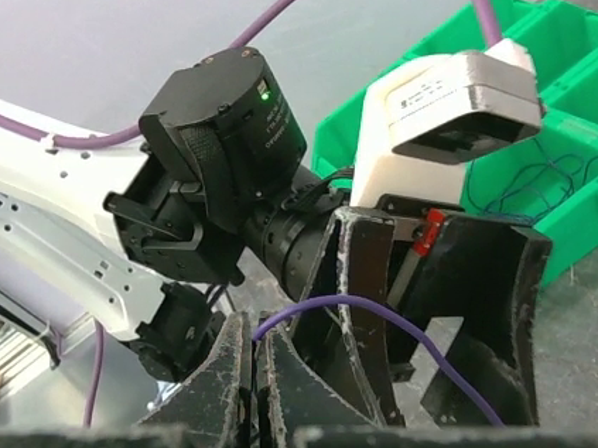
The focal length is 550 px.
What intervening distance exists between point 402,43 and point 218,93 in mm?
670

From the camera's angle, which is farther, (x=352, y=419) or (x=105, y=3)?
(x=105, y=3)

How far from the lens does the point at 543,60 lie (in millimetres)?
662

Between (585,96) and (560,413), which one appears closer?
(560,413)

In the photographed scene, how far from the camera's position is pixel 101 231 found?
1.112 ft

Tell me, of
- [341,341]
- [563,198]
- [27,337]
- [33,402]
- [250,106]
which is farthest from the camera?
[27,337]

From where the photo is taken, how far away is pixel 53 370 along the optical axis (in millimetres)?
815

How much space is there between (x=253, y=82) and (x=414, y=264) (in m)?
0.10

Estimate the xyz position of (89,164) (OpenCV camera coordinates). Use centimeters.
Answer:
(-12.9, -3.6, 33.4)

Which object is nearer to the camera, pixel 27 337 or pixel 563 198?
pixel 563 198

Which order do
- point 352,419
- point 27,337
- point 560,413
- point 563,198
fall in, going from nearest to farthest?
1. point 352,419
2. point 560,413
3. point 563,198
4. point 27,337

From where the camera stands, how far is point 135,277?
0.51m

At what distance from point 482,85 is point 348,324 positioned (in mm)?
91

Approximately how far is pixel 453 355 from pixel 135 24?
24.19 inches

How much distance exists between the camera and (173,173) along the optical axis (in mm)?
289

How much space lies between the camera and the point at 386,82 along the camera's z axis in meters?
0.22

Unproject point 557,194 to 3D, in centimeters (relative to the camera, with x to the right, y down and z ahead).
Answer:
(25.2, -2.8, 55.8)

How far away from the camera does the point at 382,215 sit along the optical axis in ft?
0.64

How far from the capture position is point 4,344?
0.95 meters

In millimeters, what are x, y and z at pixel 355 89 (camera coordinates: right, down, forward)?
(84, -203, 861)

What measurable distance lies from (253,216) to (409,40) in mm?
653

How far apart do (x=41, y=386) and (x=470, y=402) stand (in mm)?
747

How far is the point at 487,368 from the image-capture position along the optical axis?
9.63 inches
